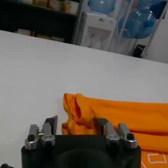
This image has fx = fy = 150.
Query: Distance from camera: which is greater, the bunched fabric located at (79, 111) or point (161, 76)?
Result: Point (161, 76), it's more distant.
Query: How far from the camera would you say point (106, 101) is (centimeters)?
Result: Estimated at 28 centimeters.
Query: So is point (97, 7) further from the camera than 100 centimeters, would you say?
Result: Yes.
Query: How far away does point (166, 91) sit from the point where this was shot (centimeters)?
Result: That's 41 centimeters.
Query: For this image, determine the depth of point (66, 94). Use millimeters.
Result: Roughly 270 millimeters from the viewpoint.
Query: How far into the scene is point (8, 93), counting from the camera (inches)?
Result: 10 inches, roughly.
